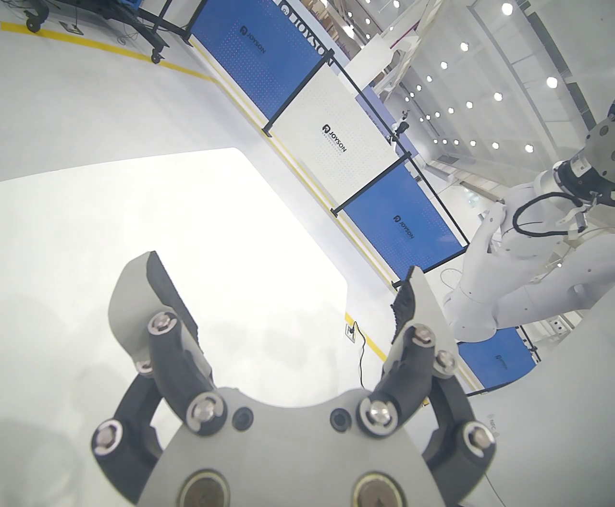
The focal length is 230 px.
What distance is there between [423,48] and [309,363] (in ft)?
24.661

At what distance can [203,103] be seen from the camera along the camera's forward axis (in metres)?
2.224

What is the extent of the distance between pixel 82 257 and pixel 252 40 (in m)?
3.411

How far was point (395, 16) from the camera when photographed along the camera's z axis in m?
4.260

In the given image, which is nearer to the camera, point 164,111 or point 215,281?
point 215,281

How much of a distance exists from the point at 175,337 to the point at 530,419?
1.668 feet

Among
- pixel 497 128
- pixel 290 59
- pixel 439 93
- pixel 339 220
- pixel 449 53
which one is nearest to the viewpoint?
pixel 290 59

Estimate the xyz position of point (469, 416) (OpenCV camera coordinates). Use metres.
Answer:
(0.056, 0.051, 0.068)

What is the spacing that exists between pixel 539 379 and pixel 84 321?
0.646 meters

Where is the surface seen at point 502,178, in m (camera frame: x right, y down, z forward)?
(5.390, -2.037, 5.638)

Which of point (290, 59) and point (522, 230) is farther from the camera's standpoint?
point (290, 59)

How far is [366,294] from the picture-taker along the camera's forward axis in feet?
8.790

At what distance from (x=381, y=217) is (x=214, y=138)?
2.287 metres

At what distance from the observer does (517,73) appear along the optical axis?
3763 mm

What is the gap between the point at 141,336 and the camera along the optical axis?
81mm

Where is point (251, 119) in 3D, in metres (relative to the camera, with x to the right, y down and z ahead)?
(-0.567, -1.840, 3.011)

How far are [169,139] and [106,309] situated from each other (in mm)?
1686

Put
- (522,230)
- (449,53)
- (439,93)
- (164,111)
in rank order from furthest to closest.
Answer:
(439,93) → (449,53) → (164,111) → (522,230)

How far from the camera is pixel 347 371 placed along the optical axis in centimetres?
157.0

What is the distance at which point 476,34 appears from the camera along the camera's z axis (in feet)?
12.536

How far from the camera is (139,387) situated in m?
0.078

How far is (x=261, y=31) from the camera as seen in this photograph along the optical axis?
246.4cm

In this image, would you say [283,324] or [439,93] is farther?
[439,93]
